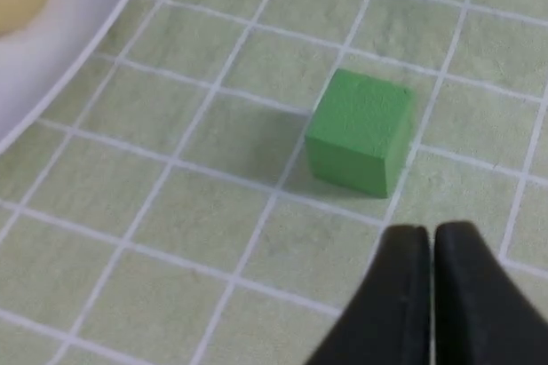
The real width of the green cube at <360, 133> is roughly 4.4 cm.
